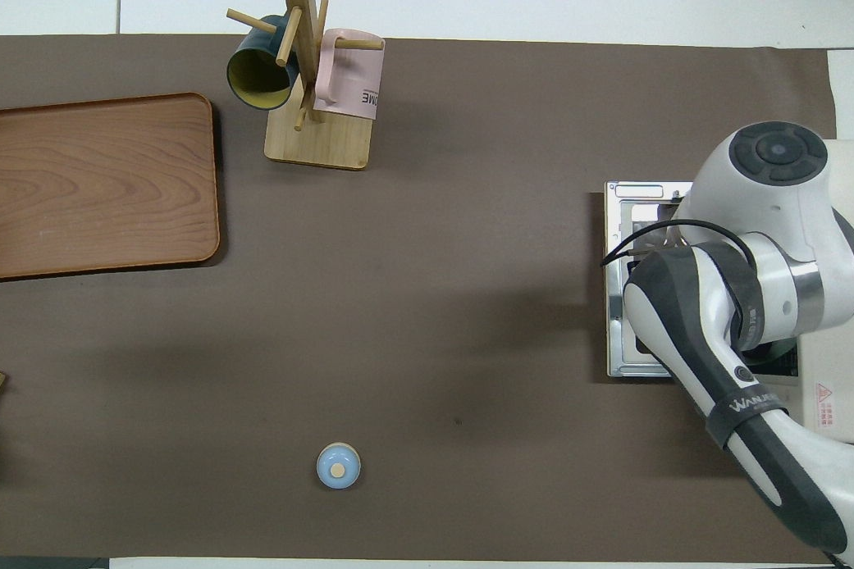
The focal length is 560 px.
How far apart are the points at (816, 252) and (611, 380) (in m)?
0.43
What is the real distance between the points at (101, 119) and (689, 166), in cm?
92.5
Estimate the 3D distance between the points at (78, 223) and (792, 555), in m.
1.17
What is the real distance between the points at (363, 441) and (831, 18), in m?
1.00
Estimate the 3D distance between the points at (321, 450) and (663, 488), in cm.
51.0
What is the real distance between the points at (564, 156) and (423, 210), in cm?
23.7
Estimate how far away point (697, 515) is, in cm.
82.1
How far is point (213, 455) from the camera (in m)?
0.84
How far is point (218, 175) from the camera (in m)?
0.86
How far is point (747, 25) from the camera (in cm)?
88.9
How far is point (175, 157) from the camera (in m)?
0.86
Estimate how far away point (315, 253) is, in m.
0.86
